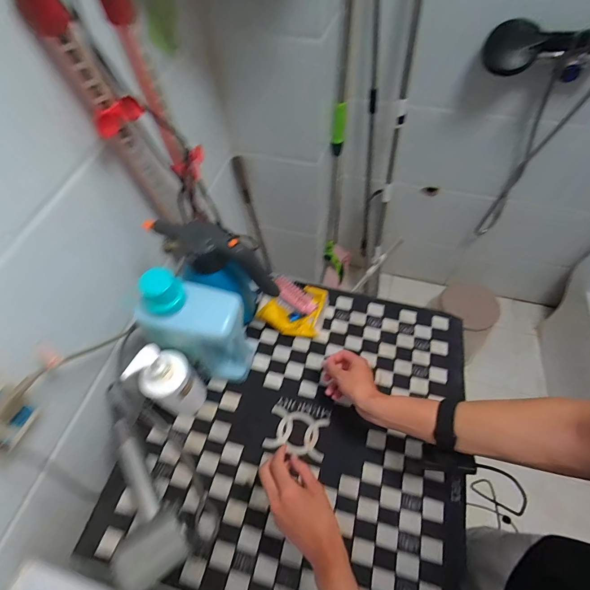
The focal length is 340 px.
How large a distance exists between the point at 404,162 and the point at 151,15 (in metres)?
0.883

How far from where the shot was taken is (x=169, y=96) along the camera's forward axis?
0.884 metres

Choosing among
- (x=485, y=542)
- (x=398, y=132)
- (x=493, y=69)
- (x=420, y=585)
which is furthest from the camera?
(x=398, y=132)

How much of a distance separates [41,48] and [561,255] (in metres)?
1.764

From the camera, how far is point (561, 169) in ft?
3.598

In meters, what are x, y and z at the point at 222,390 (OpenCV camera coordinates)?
(-0.142, 0.188, 0.675)

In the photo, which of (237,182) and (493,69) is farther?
(237,182)

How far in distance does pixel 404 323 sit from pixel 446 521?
362 mm

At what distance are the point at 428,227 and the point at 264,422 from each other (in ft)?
4.055

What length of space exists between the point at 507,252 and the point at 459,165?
562 millimetres

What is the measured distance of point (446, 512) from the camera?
1.845 ft

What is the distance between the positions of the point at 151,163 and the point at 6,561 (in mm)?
697

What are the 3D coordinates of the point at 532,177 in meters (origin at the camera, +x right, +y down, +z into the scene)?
(0.795, -0.393, 1.149)

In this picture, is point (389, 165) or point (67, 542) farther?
point (389, 165)

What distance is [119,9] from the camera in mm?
424

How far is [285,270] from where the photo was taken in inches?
61.28

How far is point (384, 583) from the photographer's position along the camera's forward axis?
51.8 centimetres

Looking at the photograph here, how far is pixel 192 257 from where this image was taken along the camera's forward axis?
0.551 m

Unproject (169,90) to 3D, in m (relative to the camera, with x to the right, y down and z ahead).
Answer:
(-0.316, -0.513, 0.864)

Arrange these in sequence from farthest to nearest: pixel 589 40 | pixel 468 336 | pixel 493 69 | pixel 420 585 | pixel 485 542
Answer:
pixel 468 336, pixel 493 69, pixel 589 40, pixel 485 542, pixel 420 585

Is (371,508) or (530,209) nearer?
(371,508)

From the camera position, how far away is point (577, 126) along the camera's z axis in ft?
3.075

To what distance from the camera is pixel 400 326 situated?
2.462 feet
